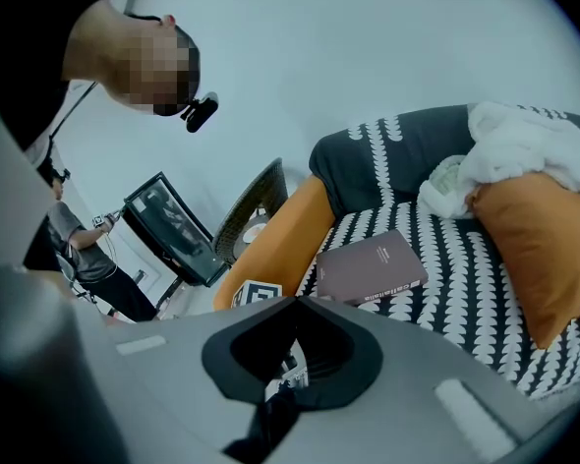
deeper object, the book @ x=370, y=266 vs the screen @ x=167, y=231: the screen
direct distance the screen @ x=167, y=231–the book @ x=370, y=266: 144.6 centimeters
camera-to-spot at x=245, y=162 distance: 81.3 centimeters
